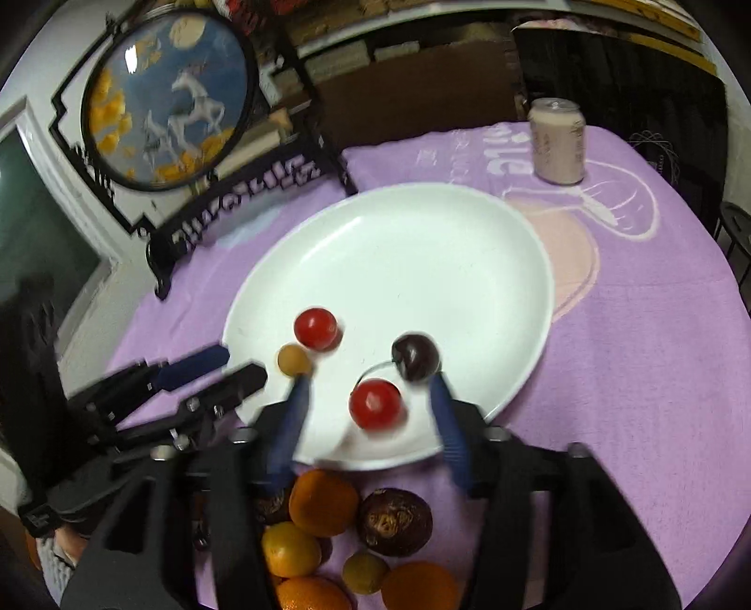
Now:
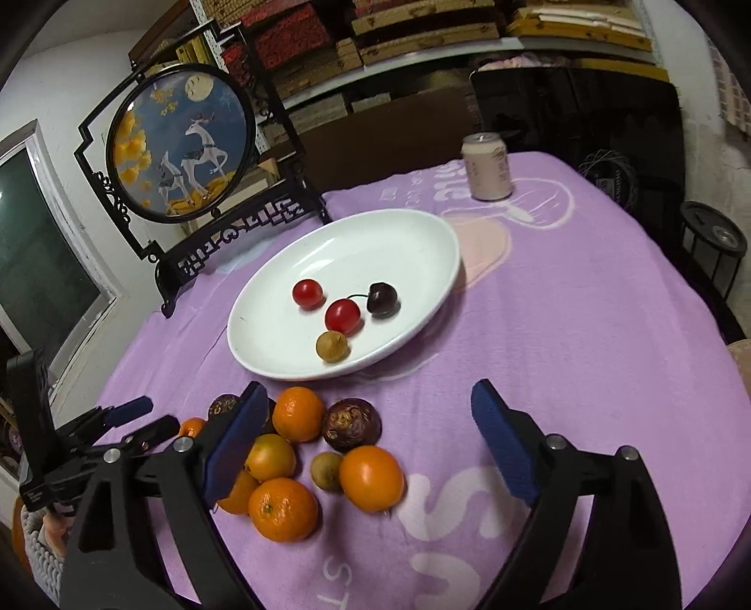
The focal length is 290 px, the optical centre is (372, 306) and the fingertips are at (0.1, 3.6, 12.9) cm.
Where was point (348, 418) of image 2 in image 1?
[393, 523]
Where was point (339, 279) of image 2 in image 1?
[367, 283]
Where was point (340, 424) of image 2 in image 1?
[381, 530]
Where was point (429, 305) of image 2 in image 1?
[508, 351]
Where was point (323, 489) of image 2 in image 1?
[359, 593]
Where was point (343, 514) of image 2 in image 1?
out of view
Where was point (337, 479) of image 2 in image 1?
[378, 593]
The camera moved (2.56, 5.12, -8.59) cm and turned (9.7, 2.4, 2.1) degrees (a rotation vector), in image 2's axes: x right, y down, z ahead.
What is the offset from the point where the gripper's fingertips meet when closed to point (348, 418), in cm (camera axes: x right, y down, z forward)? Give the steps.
Match in image 1: (393, 523)
Lens distortion: too large to triangulate
Depth ≈ 18.0 cm
Right of the camera ≈ -1.5 cm
Down from the camera ≈ 7.3 cm
From the fingertips = (right, down, depth) - fingertips = (-1.5, 7.3, 18.0) - (0.1, 3.6, 12.9) = (-1.6, 3.7, 5.1) cm
Between the fingers? no
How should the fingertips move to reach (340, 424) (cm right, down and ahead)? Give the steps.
Match in image 1: (381, 530)
Lens distortion: too large to triangulate
Depth ≈ 17.8 cm
Right of the camera ≈ -2.1 cm
Down from the camera ≈ 7.7 cm
From the fingertips = (right, down, depth) - fingertips = (-2.1, 7.7, 17.8) - (0.1, 3.6, 12.9) = (-2.2, 4.1, 4.9) cm
Between the fingers? no
